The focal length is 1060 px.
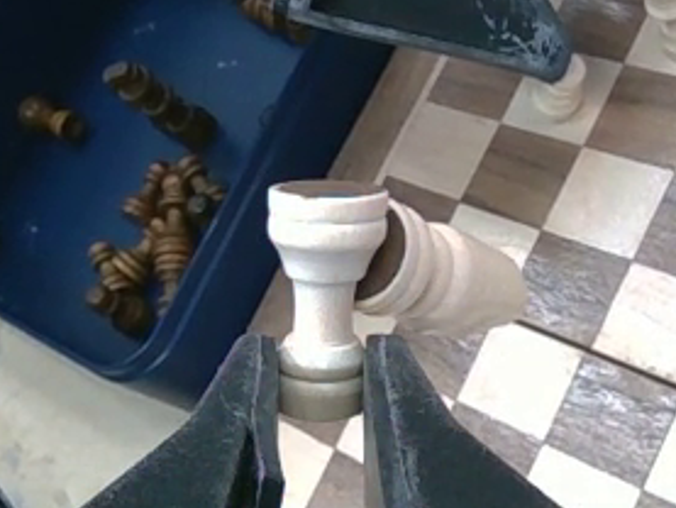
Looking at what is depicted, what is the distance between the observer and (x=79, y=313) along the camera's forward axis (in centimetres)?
44.2

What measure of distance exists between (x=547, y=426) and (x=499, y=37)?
0.362ft

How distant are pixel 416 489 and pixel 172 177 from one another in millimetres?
347

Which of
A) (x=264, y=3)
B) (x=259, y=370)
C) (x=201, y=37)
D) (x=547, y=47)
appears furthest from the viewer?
(x=201, y=37)

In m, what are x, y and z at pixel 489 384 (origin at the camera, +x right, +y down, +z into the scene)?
(0.045, 0.038, 0.313)

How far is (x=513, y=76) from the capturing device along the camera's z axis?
0.35m

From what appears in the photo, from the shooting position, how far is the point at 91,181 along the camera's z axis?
47.0cm

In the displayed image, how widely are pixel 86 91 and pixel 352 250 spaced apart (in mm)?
383

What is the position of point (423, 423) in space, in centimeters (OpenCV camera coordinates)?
(0.9, 1.7, 10.7)

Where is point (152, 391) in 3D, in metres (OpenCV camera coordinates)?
(-0.062, 0.046, 0.358)

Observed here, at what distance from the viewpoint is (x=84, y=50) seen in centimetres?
49.7

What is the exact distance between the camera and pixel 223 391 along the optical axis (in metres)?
0.12

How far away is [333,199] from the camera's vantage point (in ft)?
0.45

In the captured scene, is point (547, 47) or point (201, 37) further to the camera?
point (201, 37)

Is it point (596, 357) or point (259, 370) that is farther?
point (596, 357)

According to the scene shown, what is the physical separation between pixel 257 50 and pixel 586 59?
0.522 ft

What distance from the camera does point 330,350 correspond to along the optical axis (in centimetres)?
13.8

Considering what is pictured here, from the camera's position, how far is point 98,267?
1.408 ft

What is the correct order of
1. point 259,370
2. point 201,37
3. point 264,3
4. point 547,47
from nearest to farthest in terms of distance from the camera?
point 259,370
point 547,47
point 264,3
point 201,37

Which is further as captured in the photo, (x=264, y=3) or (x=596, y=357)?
(x=264, y=3)

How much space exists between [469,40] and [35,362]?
24.8 cm

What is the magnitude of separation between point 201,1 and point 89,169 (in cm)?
9.1

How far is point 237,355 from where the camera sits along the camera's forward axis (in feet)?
0.43
